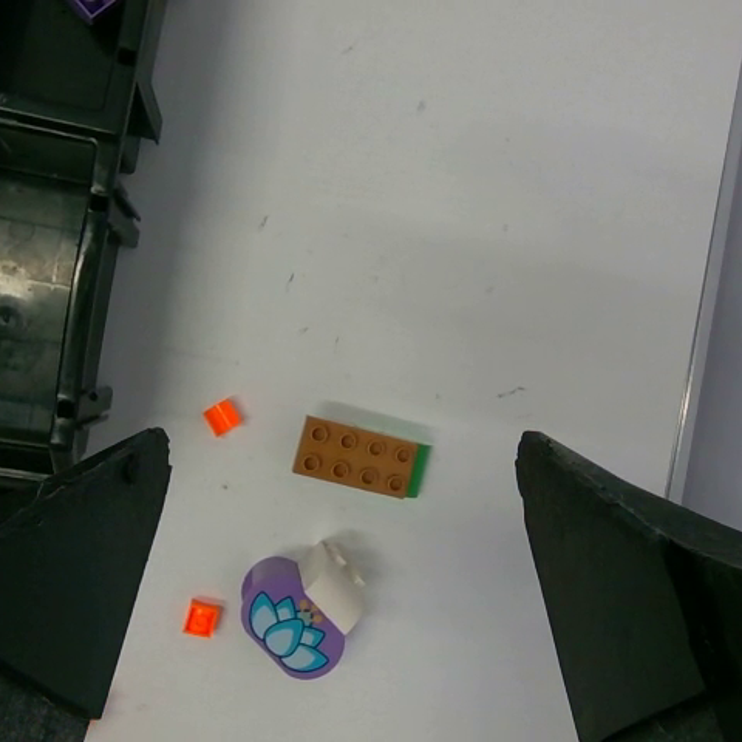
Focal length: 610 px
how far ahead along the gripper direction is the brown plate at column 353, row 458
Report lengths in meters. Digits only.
0.092
